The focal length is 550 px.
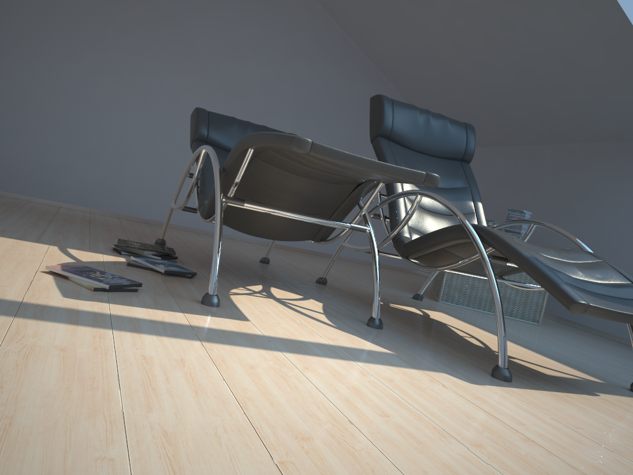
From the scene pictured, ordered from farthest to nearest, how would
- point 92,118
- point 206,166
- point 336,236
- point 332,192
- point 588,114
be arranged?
1. point 92,118
2. point 588,114
3. point 206,166
4. point 336,236
5. point 332,192

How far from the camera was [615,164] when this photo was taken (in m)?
4.30

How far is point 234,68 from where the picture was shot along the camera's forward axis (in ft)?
17.5

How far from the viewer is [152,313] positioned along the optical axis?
183 centimetres

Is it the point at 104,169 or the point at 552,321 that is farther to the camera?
the point at 104,169

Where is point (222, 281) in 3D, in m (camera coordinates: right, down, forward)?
(-0.48, 0.23, 2.80)

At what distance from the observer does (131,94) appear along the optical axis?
197 inches

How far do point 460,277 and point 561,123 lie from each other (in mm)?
1703

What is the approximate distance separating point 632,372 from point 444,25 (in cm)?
303

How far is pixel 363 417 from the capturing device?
129 cm

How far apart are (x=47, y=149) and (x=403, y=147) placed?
10.6 feet

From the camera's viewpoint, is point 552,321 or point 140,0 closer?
point 552,321

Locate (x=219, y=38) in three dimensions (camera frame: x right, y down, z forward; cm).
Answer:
(-92, -190, 523)

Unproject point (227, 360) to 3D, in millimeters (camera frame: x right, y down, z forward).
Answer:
(-244, 337, 1499)

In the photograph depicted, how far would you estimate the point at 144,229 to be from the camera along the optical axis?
455 cm

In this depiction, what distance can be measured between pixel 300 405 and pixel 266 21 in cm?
483

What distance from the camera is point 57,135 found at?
190 inches

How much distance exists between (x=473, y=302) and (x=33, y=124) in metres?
3.94

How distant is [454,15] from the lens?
14.3ft

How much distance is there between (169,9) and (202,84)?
2.34 ft

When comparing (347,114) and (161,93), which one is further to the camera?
(347,114)

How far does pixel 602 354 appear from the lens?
10.5 ft

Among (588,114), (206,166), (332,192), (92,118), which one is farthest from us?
(92,118)
